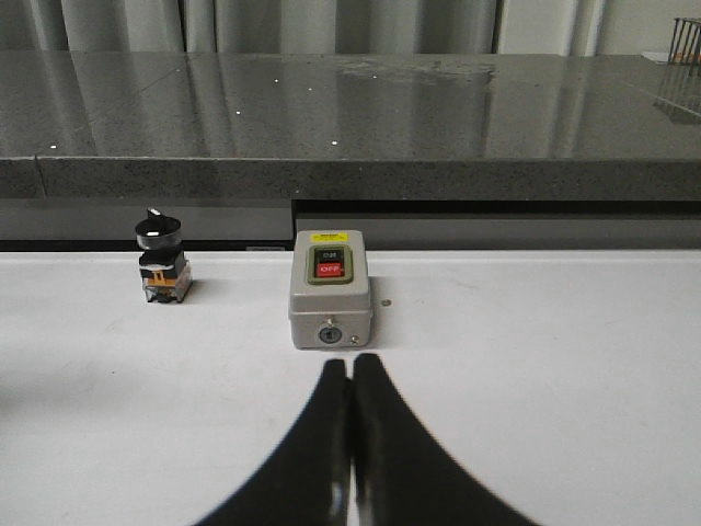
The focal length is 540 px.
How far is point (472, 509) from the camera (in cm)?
6.3
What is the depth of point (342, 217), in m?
0.522
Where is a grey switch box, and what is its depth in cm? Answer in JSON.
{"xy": [331, 287], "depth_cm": 38.2}
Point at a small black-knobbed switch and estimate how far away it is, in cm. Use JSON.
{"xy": [160, 262], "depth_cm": 42.7}
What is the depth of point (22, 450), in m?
0.316
